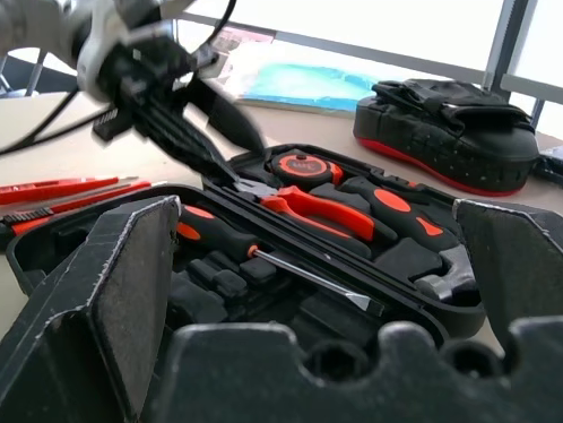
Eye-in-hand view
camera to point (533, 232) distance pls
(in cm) ~7.4cm
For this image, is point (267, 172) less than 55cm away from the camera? yes
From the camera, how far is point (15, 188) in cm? ~36.1cm
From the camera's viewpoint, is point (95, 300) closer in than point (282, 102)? yes
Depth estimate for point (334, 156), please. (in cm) ~43.7cm
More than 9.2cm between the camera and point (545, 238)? no
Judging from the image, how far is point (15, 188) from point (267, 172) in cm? ~20.6cm
